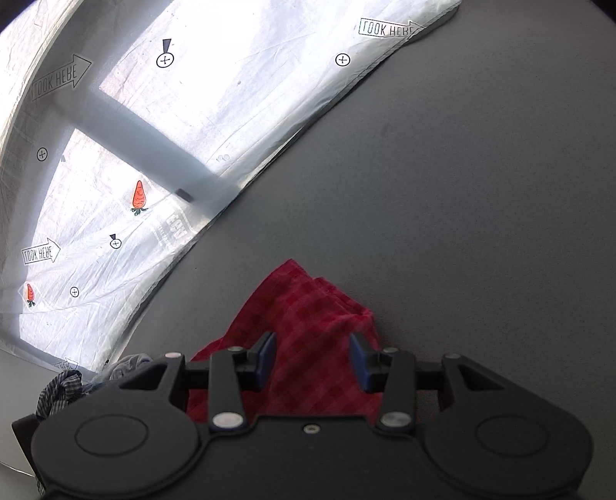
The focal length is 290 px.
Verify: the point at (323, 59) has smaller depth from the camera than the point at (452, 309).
no
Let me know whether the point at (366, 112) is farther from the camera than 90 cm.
no
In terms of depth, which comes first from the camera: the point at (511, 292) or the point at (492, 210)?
The point at (511, 292) is closer to the camera.
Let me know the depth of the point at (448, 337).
About 18.4 cm.
